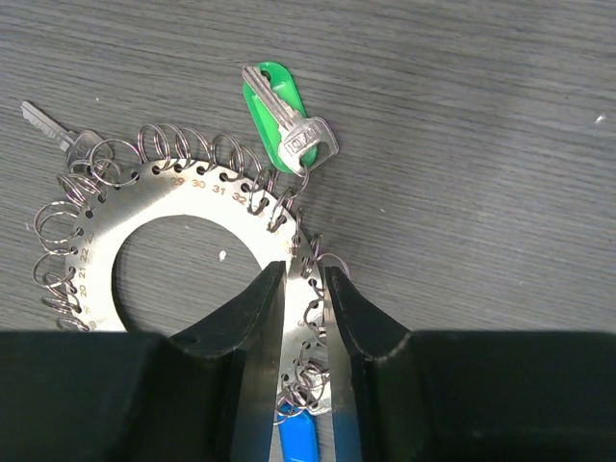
Q1. What's the range from the camera to point (x=30, y=160)?
A1. Around 19.4 cm.

Q2. What's the range from the camera to point (x=482, y=30)?
A2. Around 14.6 cm.

Q3. What's the range from the camera to point (x=216, y=103)?
A3. Around 17.1 cm.

Q4. What's the range from the camera to point (x=89, y=173)?
A4. Around 19.0 cm.

Q5. What's the range from the camera to point (x=336, y=64)?
A5. Around 15.8 cm.

Q6. What's the range from the camera to point (x=23, y=273)?
A6. Around 21.3 cm.

